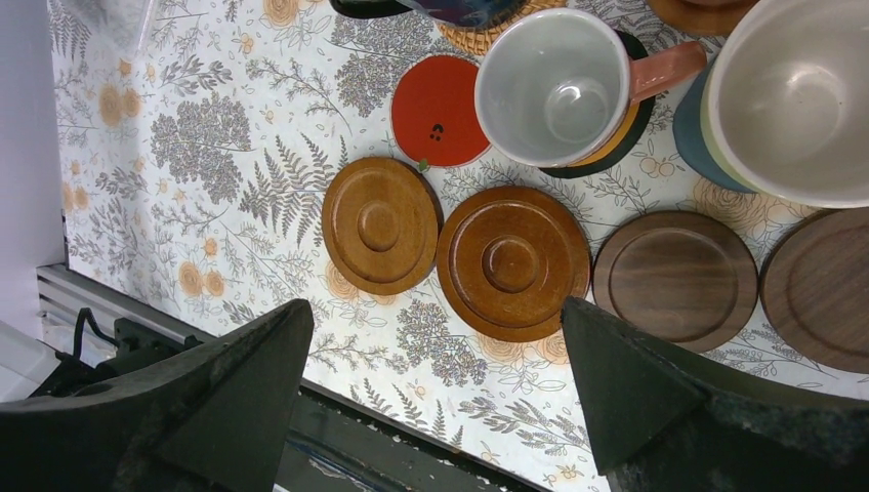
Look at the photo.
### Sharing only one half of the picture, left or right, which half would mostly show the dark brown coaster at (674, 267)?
right

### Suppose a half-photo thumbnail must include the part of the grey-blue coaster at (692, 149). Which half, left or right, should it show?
right

